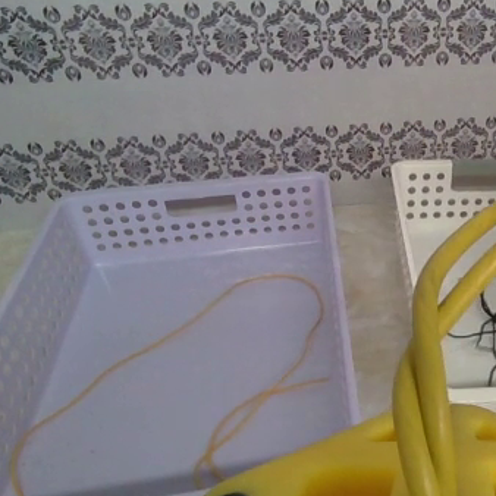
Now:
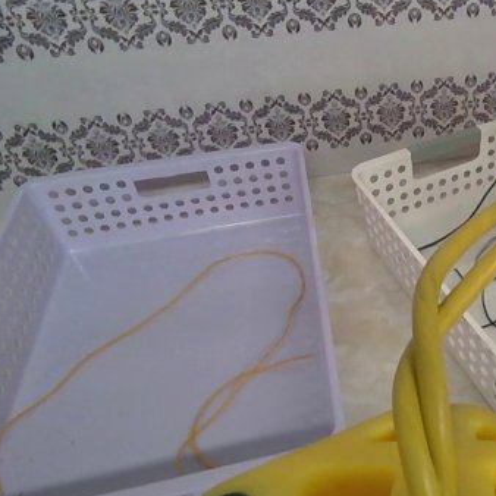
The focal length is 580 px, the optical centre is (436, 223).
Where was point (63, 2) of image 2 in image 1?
[114, 29]
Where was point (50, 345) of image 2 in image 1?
[74, 355]
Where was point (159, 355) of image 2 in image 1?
[179, 371]
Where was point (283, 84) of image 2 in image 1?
[313, 116]
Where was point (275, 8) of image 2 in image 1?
[311, 44]
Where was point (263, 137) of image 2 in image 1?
[289, 165]
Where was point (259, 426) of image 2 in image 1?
[274, 446]
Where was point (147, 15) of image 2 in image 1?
[191, 45]
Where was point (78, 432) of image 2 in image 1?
[98, 441]
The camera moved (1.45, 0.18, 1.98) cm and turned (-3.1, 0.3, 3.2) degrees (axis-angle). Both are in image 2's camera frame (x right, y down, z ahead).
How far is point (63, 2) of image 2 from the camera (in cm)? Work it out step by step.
In image 1: (114, 29)
Lens distortion: too large to triangulate
Depth ≈ 49.8 cm
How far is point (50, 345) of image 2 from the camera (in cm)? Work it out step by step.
In image 1: (74, 355)
Lens distortion: too large to triangulate
Depth ≈ 47.6 cm
